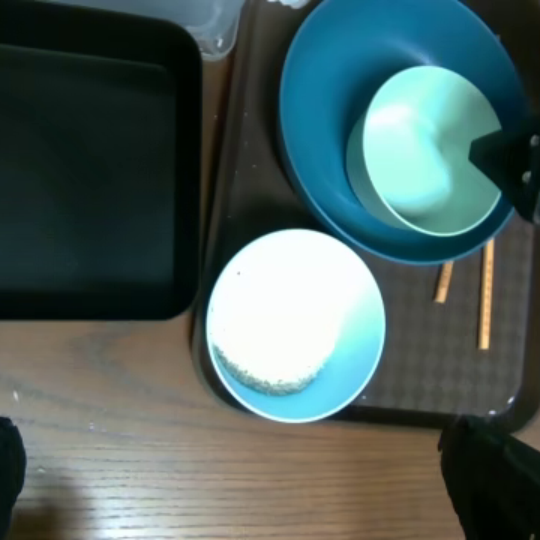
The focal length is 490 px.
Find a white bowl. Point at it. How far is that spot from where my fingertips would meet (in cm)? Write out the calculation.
Where the fingertips would meet: at (225, 443), depth ~ 9.5 cm
White bowl: at (428, 194), depth ~ 37.7 cm
Ahead = object depth - fingertip depth = 37.7 - 9.5 = 28.2 cm
Right of the fingertips ~ 15.4 cm
Down from the fingertips ~ -9.3 cm
Straight-line distance = sqrt(ahead**2 + right**2 + down**2) = sqrt(28.2**2 + 15.4**2 + (-9.3)**2) = 33.4 cm
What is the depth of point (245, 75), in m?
0.349
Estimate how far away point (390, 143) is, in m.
0.378
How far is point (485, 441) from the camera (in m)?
0.082
